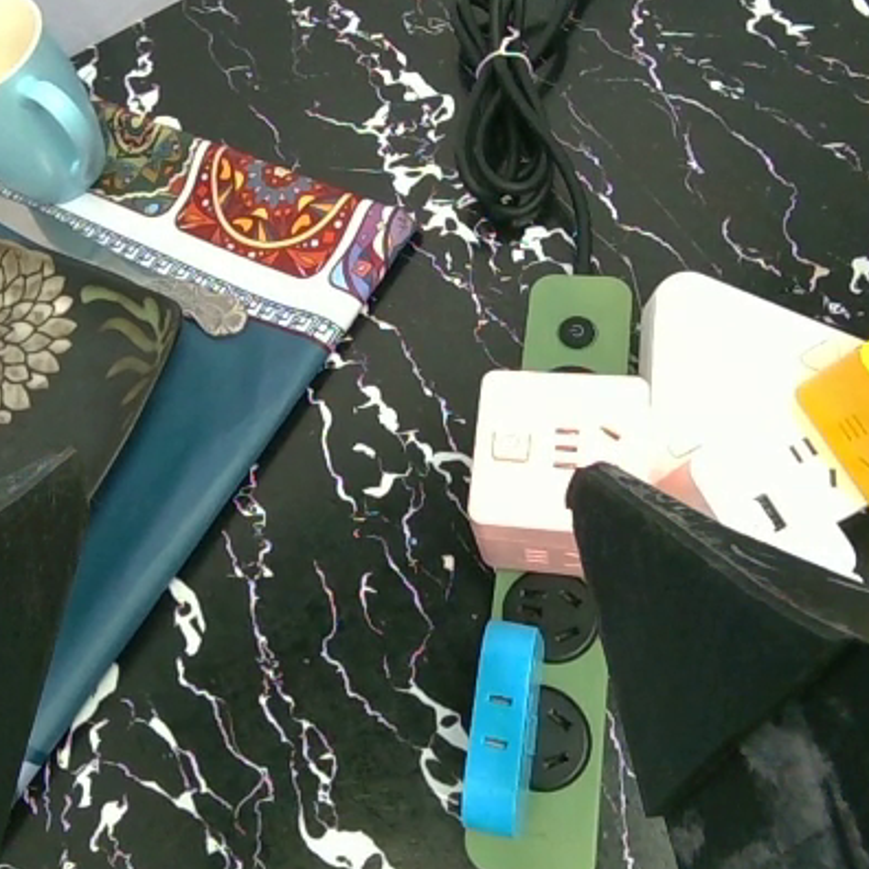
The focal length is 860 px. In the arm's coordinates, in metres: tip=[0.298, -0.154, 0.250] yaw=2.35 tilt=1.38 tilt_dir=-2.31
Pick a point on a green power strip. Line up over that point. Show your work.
Green power strip: pixel (551, 854)
Where the gripper would land: (468, 692)
Offset right in the picture ~ 0.029 m
Offset up in the picture ~ -0.058 m
Picture right, in the arm's axes = (cos(yaw), sin(yaw)) = (cos(2.35), sin(2.35)) = (-0.703, 0.711)
Picture up, in the arm's axes = (-sin(yaw), cos(yaw)) = (-0.711, -0.703)
Move = offset right * picture right + offset up * picture up = 0.029 * (-0.703, 0.711) + (-0.058) * (-0.711, -0.703) = (0.021, 0.061) m
Goal = tip + move = (0.298, -0.154) + (0.021, 0.061) = (0.319, -0.093) m
Distance to move = sqrt(0.021**2 + 0.061**2) = 0.065 m
Lined up before moving (within 0.02 m)? 0.065 >= 0.02, so no
